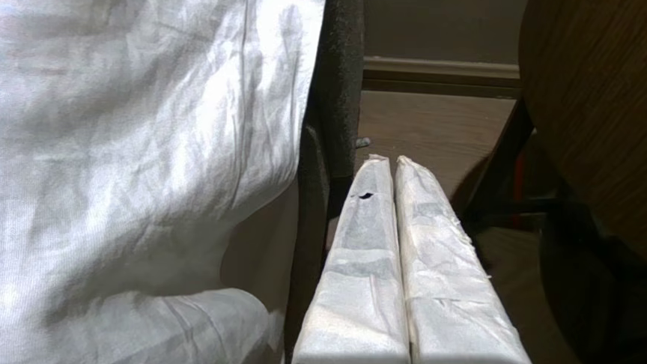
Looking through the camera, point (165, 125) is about 0.183 m away.
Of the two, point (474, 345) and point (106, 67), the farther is point (106, 67).
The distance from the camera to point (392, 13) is 0.781 m.
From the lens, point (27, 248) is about 0.137 m away.
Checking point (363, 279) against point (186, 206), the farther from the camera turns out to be point (186, 206).
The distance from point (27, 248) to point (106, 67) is 0.063 m.
